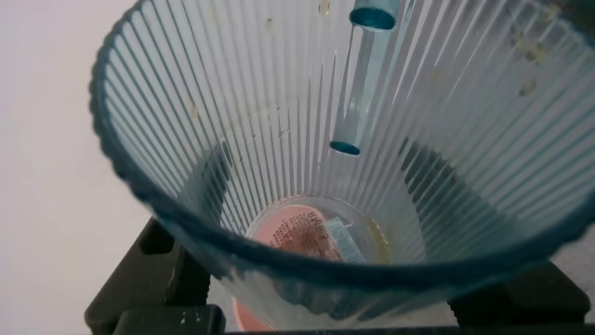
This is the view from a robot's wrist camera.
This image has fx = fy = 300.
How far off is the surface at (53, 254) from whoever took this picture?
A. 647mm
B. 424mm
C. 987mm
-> B. 424mm
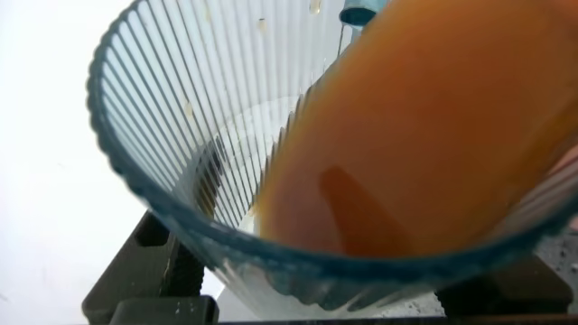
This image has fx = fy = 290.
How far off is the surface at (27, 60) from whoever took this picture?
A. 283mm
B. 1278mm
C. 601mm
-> A. 283mm
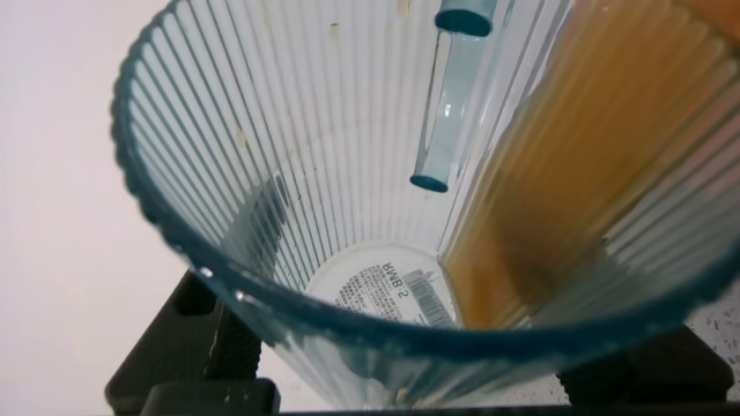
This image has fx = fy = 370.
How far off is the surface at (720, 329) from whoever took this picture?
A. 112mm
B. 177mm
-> B. 177mm
